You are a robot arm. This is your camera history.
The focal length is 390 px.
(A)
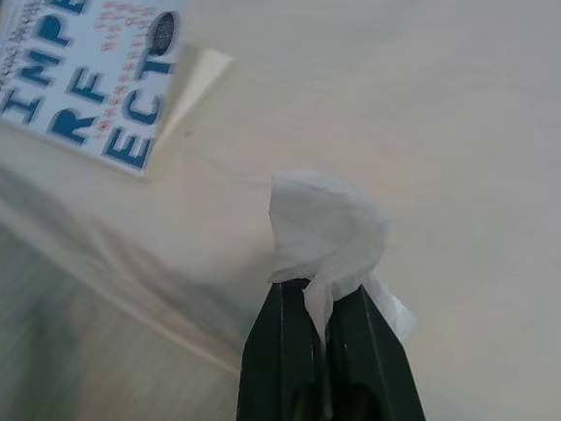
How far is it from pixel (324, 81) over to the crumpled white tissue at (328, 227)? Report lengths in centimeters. ~24.3 cm.
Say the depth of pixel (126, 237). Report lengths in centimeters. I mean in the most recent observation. ~25.9 cm.
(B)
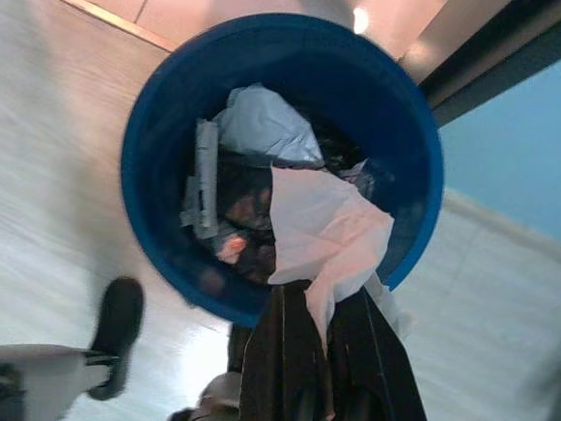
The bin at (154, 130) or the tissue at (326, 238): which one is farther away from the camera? The bin.
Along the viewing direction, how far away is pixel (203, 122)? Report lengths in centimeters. ~44.4 cm.
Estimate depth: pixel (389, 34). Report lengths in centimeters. ~62.3 cm.
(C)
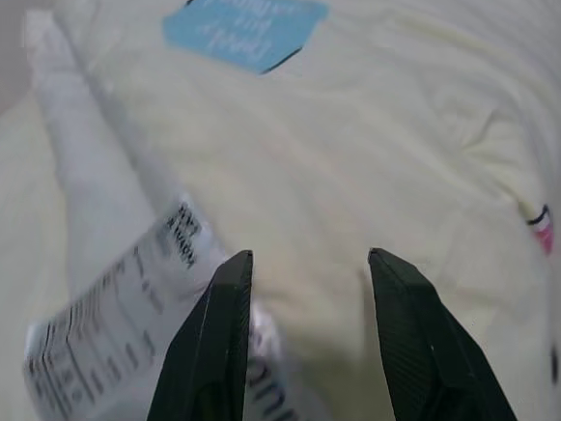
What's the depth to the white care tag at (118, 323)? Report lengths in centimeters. ~13.3 cm.
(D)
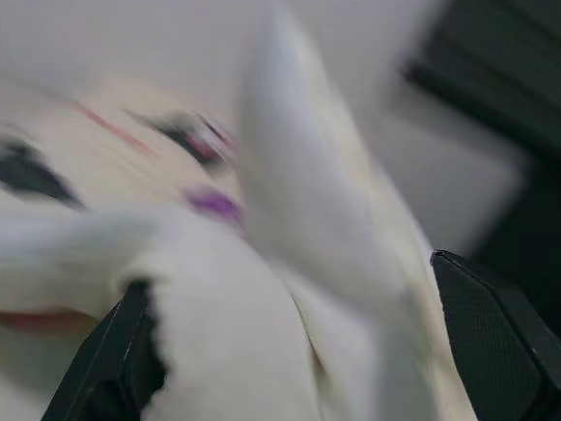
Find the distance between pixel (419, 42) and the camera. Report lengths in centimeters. ~86.7 cm.
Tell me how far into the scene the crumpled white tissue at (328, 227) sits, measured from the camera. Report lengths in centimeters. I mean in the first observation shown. ~8.7 cm.
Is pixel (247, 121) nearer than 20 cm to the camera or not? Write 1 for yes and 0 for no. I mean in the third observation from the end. 0
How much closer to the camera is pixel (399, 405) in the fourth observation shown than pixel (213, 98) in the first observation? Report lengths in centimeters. 21.3 cm.
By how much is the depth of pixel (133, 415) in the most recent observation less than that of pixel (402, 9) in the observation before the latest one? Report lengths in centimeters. 16.5 cm.
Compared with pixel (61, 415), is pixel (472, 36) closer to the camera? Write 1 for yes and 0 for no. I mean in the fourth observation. 0
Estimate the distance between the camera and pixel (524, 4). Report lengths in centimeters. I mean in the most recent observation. ~85.9 cm.
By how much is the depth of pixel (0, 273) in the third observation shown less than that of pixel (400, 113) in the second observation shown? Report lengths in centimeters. 19.3 cm.
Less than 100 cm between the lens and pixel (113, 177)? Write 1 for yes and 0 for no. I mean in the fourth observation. 1
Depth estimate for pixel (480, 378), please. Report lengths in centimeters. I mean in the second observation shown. ~62.6 cm.
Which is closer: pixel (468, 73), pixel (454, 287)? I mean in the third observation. Pixel (454, 287).
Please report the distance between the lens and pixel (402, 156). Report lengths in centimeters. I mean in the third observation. ~15.2 cm.
